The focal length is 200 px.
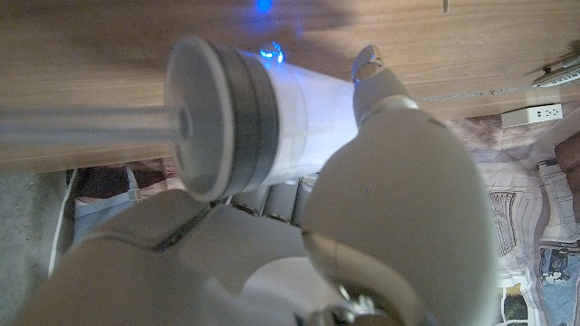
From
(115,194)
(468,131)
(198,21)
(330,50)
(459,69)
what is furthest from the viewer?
(468,131)

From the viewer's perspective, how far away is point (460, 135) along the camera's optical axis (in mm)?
700

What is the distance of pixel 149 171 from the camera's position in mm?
526

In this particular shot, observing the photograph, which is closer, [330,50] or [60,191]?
[330,50]

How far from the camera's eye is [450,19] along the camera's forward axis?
0.450 feet

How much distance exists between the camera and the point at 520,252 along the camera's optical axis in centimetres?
75.6

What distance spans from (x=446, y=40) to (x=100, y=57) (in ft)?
0.805

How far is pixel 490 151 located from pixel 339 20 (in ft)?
2.933

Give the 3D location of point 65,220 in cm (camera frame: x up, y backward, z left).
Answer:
(-10.2, -44.2, 49.7)

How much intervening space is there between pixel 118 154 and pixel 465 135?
100.8 centimetres

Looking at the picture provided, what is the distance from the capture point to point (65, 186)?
46.7 centimetres

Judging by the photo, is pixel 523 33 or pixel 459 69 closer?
pixel 523 33

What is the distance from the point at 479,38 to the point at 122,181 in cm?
69.4

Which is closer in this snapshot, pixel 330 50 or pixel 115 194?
pixel 330 50

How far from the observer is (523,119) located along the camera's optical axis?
68.6 centimetres

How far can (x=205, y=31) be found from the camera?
4.47 inches

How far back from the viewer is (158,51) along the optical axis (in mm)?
124

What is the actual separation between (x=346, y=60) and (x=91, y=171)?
2.082 feet

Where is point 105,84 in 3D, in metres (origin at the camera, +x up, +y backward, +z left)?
(0.059, -0.151, 0.140)

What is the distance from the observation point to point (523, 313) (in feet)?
2.441

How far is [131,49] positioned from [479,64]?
32.5 cm

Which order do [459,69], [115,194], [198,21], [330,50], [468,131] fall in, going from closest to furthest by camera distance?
[198,21] < [330,50] < [459,69] < [115,194] < [468,131]

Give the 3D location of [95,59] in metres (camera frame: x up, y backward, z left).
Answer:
(0.062, -0.123, 0.120)
